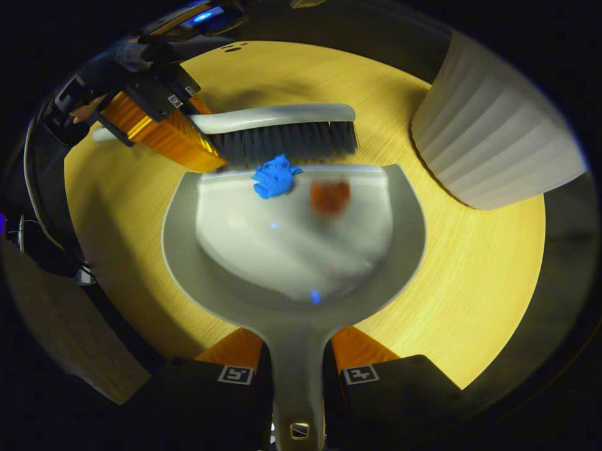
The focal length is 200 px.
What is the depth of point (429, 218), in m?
0.204
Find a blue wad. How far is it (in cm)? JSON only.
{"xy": [274, 178], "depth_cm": 17.4}
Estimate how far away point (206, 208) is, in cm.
18.6
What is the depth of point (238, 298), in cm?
14.9
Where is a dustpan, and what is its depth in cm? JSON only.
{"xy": [295, 250], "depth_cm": 17.4}
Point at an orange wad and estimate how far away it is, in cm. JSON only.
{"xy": [330, 195], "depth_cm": 18.4}
